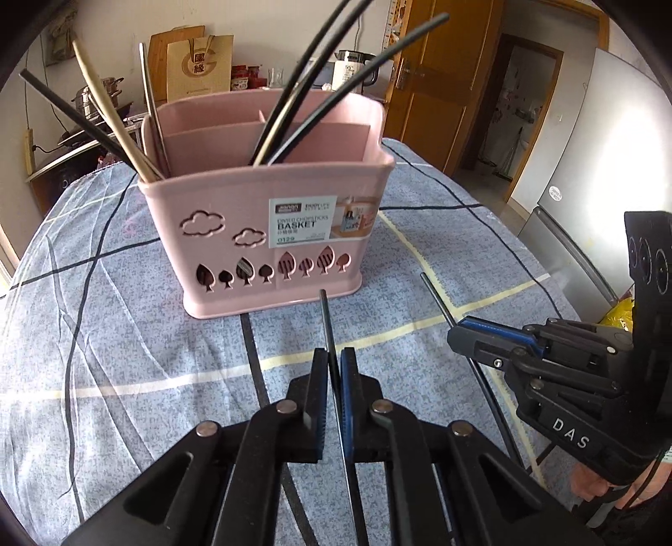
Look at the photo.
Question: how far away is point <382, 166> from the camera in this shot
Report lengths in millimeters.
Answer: Approx. 132mm

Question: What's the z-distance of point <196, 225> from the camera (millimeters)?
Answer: Approx. 125mm

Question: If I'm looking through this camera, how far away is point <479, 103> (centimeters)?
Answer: Approx. 122.2cm

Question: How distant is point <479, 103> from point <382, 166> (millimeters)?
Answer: Approx. 1908mm

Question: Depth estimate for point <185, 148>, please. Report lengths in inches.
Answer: Approx. 4.9in

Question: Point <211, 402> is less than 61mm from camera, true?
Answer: Nope

